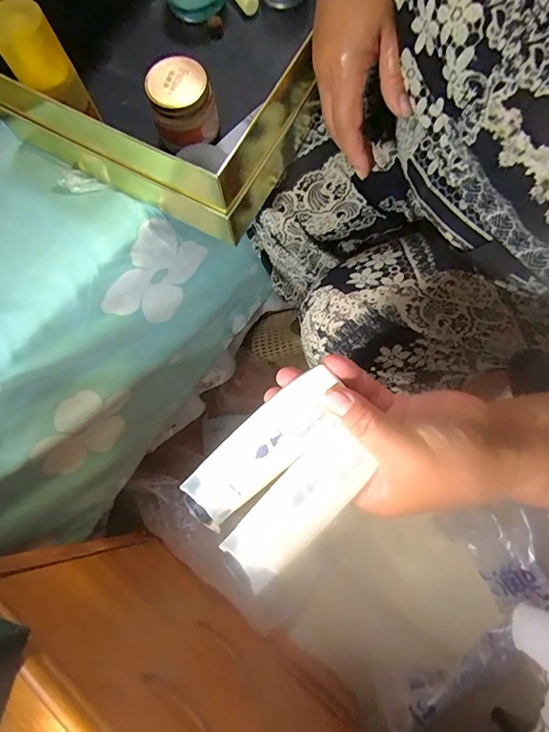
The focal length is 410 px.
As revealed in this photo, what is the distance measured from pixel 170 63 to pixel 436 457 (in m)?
0.383

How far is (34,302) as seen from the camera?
0.378 meters

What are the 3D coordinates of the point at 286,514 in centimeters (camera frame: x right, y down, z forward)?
(0.7, 8.6, 24.0)

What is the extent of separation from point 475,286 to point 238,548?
0.937ft

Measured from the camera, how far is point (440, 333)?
0.375 meters

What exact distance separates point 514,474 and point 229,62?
0.460 metres

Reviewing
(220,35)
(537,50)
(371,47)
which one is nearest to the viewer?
(537,50)

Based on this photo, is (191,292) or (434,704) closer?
(191,292)

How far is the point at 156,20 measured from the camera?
1.491 ft

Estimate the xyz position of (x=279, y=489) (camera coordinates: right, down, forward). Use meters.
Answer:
(0.003, 0.075, 0.253)

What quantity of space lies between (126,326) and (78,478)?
0.209 meters

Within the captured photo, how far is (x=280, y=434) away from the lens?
0.247 metres

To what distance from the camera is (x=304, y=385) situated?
0.252 metres

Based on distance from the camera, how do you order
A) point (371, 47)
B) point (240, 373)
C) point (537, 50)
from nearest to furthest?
1. point (537, 50)
2. point (371, 47)
3. point (240, 373)

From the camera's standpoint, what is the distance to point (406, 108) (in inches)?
12.04

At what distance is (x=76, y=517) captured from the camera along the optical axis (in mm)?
548

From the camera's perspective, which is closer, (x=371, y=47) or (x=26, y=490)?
(x=371, y=47)

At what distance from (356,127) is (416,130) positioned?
6.2cm

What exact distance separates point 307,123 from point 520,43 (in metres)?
0.230

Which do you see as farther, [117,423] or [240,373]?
[240,373]

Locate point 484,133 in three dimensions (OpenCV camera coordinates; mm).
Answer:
(124, -137, 245)

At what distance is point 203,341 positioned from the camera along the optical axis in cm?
58.8

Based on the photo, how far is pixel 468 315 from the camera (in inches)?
14.29
